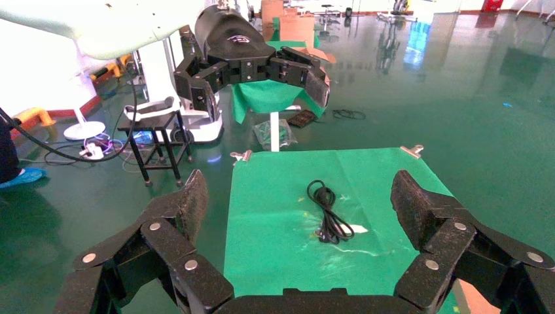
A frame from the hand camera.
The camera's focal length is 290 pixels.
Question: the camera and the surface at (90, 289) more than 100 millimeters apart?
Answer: No

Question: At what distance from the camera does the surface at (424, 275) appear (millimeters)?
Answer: ~77 millimeters

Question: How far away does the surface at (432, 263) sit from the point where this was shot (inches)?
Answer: ~3.2 inches

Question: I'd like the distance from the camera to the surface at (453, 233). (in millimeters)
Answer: ~93 millimeters

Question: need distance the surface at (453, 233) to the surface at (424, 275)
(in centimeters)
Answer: ~2.5 centimeters

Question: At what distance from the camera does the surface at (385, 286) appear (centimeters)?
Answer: ~64.5 centimeters

